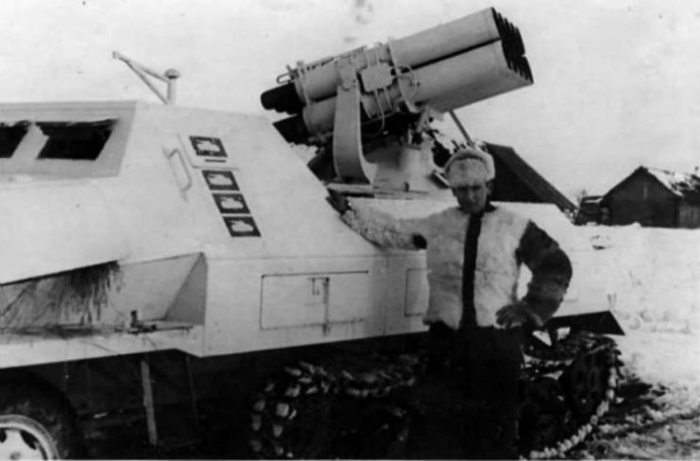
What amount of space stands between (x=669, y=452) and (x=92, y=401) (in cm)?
382

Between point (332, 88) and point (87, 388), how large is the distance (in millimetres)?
3413

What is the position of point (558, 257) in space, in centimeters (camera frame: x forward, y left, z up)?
(578, -113, -15)

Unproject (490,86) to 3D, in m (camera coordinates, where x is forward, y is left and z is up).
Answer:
(7.80, -1.03, 1.06)

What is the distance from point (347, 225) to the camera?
633 centimetres

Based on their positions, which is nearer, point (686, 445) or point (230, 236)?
point (230, 236)

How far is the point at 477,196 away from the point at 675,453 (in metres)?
2.39

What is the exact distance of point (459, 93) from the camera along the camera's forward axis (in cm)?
777

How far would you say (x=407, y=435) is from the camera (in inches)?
245

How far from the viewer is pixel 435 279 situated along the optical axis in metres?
5.93

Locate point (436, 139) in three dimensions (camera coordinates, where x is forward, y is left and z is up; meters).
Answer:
(8.30, -0.68, 0.71)

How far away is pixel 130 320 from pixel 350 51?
3.22m

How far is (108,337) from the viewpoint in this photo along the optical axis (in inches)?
190

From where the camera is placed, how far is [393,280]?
6375 mm

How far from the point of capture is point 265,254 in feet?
18.5

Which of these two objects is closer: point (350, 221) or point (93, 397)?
point (93, 397)

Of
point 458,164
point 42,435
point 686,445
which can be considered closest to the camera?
point 42,435

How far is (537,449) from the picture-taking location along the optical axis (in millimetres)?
7023

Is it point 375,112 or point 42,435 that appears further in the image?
point 375,112

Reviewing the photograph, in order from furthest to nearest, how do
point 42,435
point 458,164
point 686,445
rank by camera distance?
point 686,445
point 458,164
point 42,435

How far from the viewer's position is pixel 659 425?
7652mm

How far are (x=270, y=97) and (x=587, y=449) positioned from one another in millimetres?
3521

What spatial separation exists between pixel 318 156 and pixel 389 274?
6.13ft
